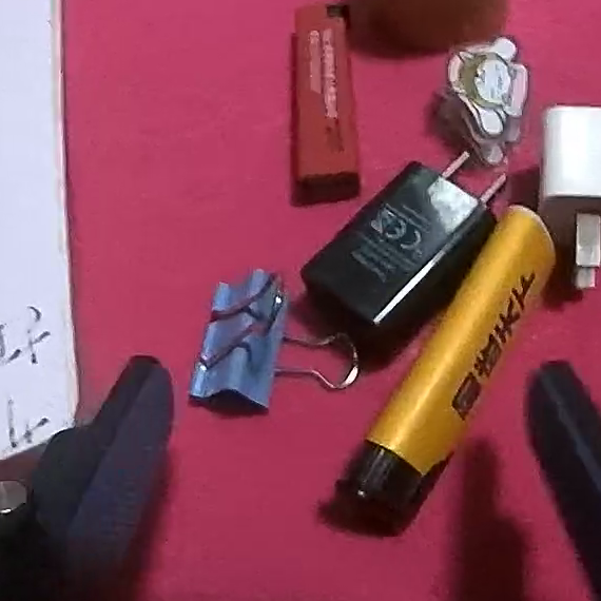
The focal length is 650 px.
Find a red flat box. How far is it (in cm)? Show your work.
Location: (325, 102)
Endpoints: (292, 104), (355, 102)
Span in the image = √((355 - 292)² + (104 - 102)²) = 63 px
Physical span ≈ 1.9 cm
Distance = focal length × physical span / span in the image = 650 × 1.9 / 63 = 19.6 cm
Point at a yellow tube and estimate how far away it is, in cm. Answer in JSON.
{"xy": [458, 348], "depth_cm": 13.7}
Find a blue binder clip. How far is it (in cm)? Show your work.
Location: (245, 342)
Endpoints: (204, 332), (357, 352)
Span in the image = √((357 - 204)² + (352 - 332)²) = 154 px
Physical span ≈ 3.9 cm
Distance = focal length × physical span / span in the image = 650 × 3.9 / 154 = 16.5 cm
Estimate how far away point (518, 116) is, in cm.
18.6
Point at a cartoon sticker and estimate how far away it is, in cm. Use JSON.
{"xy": [485, 91], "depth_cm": 18.7}
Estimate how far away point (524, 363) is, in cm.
15.4
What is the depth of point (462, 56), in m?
0.194
